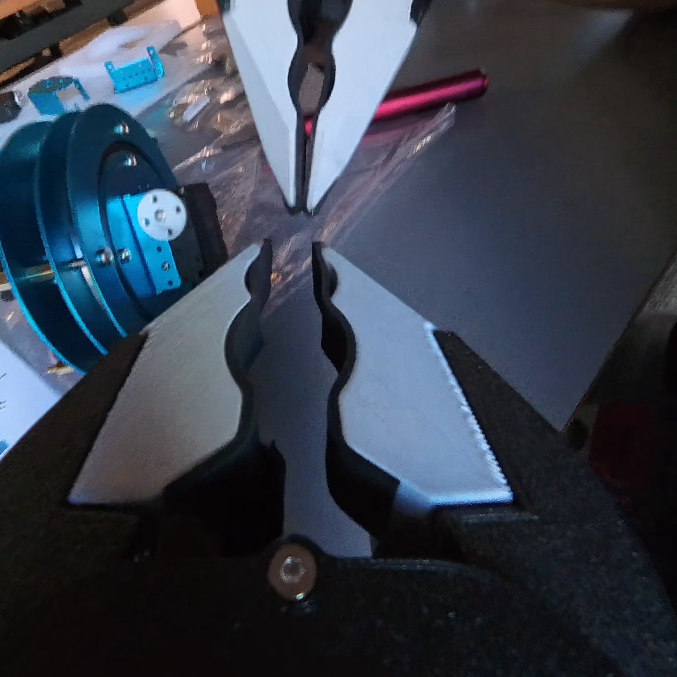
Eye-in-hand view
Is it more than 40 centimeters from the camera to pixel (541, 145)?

nope

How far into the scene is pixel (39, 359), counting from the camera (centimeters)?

24.1 centimeters

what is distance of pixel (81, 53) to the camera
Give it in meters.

0.493 meters

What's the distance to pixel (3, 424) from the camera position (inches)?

8.7 inches

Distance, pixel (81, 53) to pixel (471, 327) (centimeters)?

60.3 centimeters

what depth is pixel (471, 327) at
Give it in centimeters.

21.0 centimeters

